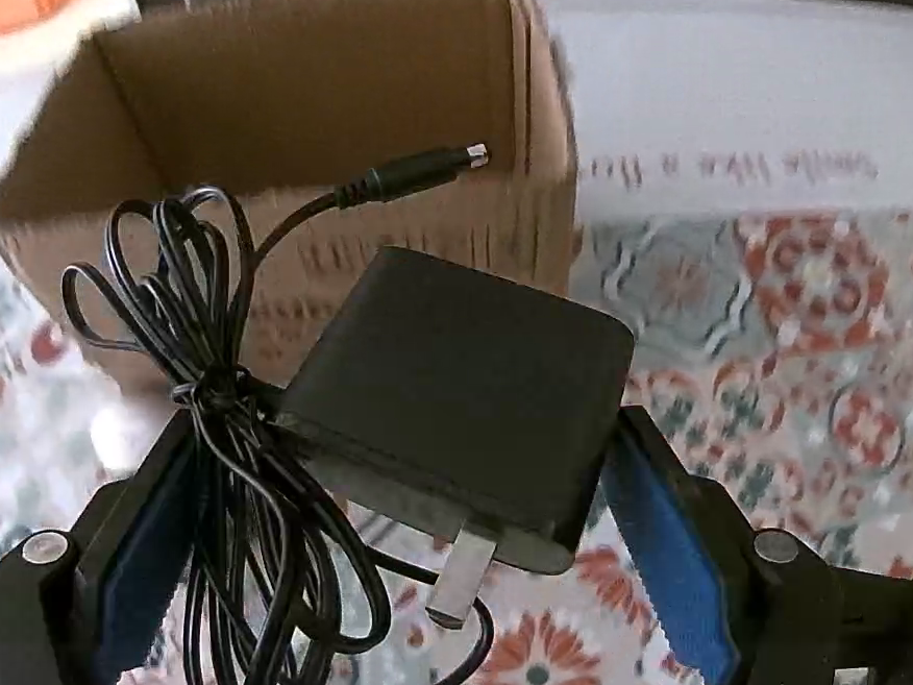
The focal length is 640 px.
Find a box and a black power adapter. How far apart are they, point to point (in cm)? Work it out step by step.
Box: at (275, 96), depth ≈ 34.5 cm
Black power adapter: at (454, 397), depth ≈ 10.0 cm
Gap in the image plane ≈ 13.6 cm
Depth gap = 34.5 - 10.0 = 24.5 cm
Total distance = sqrt(gap in the image plane^2 + depth gap^2) = sqrt(13.6^2 + 24.5^2) = 28.0 cm
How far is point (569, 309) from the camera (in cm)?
10.7
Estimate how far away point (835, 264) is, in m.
0.33
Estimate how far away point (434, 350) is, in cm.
10.4
